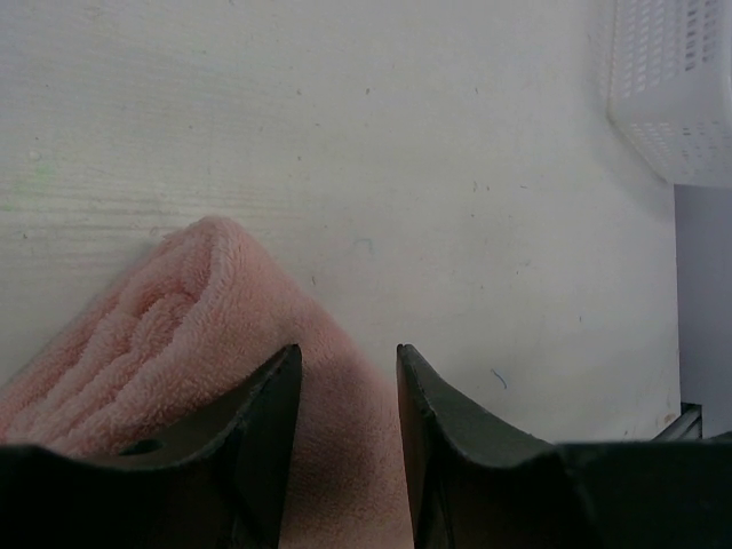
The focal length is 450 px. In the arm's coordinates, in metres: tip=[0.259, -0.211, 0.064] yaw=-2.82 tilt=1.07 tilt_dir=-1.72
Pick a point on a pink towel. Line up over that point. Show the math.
Pink towel: at (176, 334)
Going straight down, the gripper lands at: (330, 349)
Gap right in the picture ≈ -0.052 m
Gap up in the picture ≈ 0.007 m
Picture right, in the arm's axes = (cos(yaw), sin(yaw)) = (cos(-2.82), sin(-2.82)) = (-0.949, -0.316)
Picture up, in the arm's axes = (-sin(yaw), cos(yaw)) = (0.316, -0.949)
Move = gap right × picture right + gap up × picture up = -0.052 × (-0.949, -0.316) + 0.007 × (0.316, -0.949) = (0.052, 0.010) m
New position = tip + move = (0.259, -0.211) + (0.052, 0.010) = (0.311, -0.201) m
Length of the move = √(0.052² + 0.010²) = 0.053 m
Lined up already (within 0.02 m)? 0.053 ≥ 0.02, so no
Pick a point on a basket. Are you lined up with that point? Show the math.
Basket: at (669, 105)
Going straight down, the gripper lands at: (330, 349)
Gap right in the picture ≈ 0.365 m
Gap up in the picture ≈ 0.195 m
Picture right, in the arm's axes = (cos(yaw), sin(yaw)) = (cos(-2.82), sin(-2.82)) = (-0.949, -0.316)
Picture up, in the arm's axes = (-sin(yaw), cos(yaw)) = (0.316, -0.949)
Move = gap right × picture right + gap up × picture up = 0.365 × (-0.949, -0.316) + 0.195 × (0.316, -0.949) = (-0.285, -0.300) m
New position = tip + move = (0.259, -0.211) + (-0.285, -0.300) = (-0.026, -0.511) m
Length of the move = √((-0.285)² + (-0.300)²) = 0.414 m
Lined up (within 0.02 m)? 0.414 ≥ 0.02, so no
